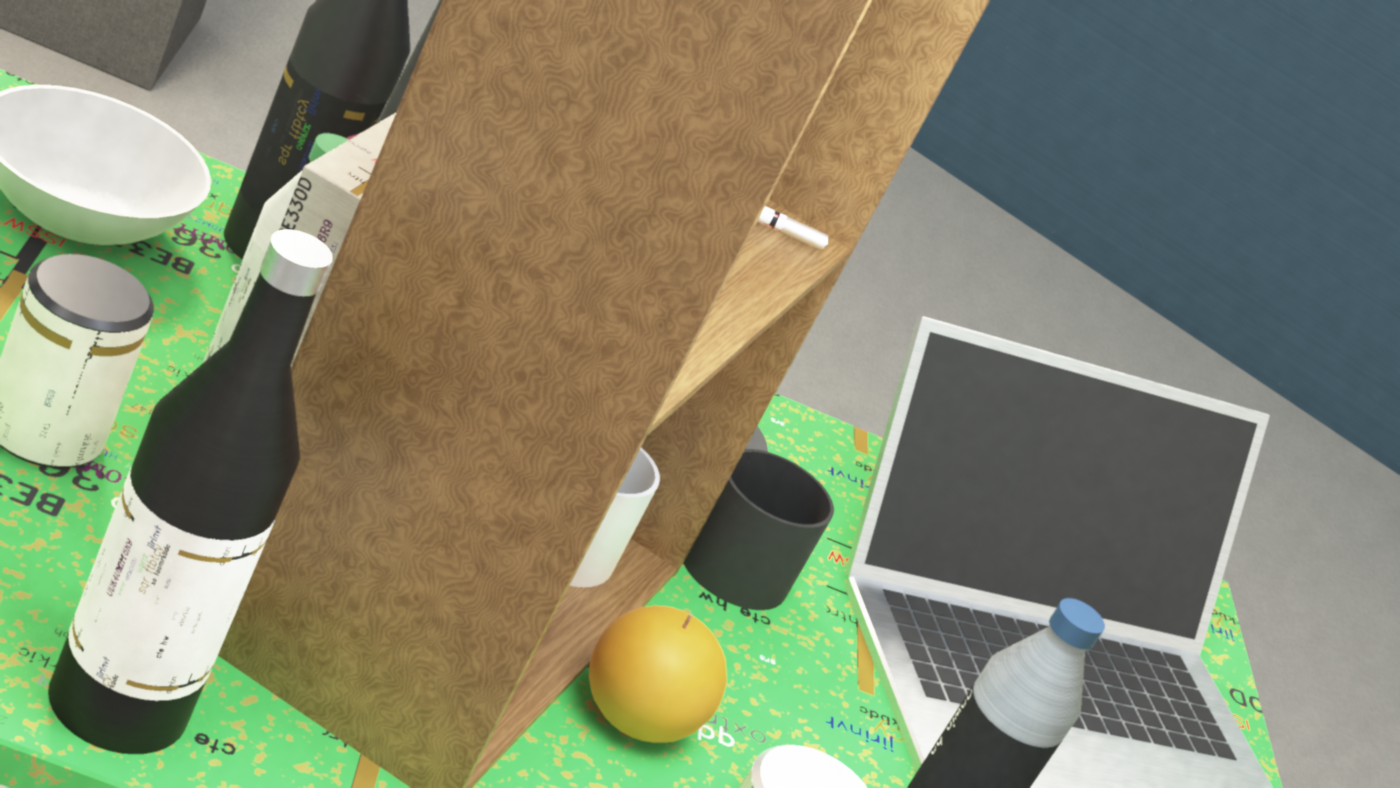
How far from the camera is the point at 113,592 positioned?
113.6 centimetres

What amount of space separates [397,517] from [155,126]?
1.818 ft

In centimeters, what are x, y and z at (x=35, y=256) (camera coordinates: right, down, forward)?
(-44.7, -9.3, 151.9)

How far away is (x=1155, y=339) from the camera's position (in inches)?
181.58

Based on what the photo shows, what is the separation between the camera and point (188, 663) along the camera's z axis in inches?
45.65

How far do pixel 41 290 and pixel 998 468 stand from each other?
0.70 meters

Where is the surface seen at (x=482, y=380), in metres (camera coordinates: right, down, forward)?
(-0.110, -0.007, 1.146)

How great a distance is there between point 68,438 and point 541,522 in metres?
0.34

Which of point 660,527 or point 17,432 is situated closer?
point 17,432

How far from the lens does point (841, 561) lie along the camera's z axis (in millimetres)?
1642

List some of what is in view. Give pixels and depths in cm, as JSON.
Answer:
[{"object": "can", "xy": [70, 359], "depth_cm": 130.0}, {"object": "laptop", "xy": [1047, 521], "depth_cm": 166.3}]

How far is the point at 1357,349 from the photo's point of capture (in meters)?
4.55

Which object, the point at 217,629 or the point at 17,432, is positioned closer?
the point at 217,629

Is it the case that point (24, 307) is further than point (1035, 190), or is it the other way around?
point (1035, 190)

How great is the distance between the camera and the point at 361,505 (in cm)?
120.1

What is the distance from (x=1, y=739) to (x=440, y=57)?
0.42 meters

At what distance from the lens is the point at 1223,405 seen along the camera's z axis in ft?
5.60

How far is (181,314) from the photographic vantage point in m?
1.54
